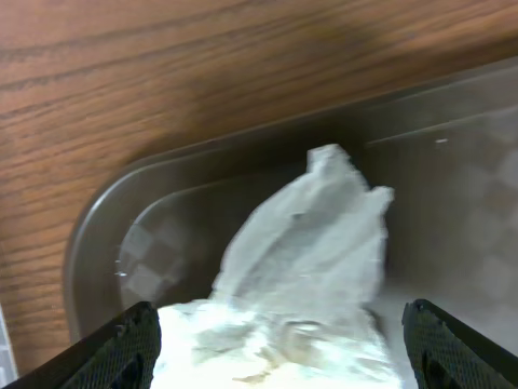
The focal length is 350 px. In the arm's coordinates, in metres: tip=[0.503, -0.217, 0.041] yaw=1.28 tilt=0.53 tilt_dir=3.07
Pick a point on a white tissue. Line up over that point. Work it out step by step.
White tissue: pixel (280, 333)
Going straight down, the gripper lands at: (281, 305)
Error right in the image: about 0.000 m
Error up in the image: about -0.009 m
Image right, in the arm's axes = (cos(yaw), sin(yaw)) = (cos(1.28), sin(1.28)) = (0.287, 0.958)
Image up, in the arm's axes = (-sin(yaw), cos(yaw)) = (-0.958, 0.287)
Move = error right * image right + error up * image up = 0.000 * (0.287, 0.958) + (-0.009) * (-0.958, 0.287) = (0.009, -0.003) m
Target = tip + move = (0.503, -0.217) + (0.009, -0.003) = (0.512, -0.220) m
Length of the move = sqrt(0.009^2 + (-0.003)^2) = 0.009 m
Already lined up (within 0.02 m)? 0.009 < 0.02, so yes
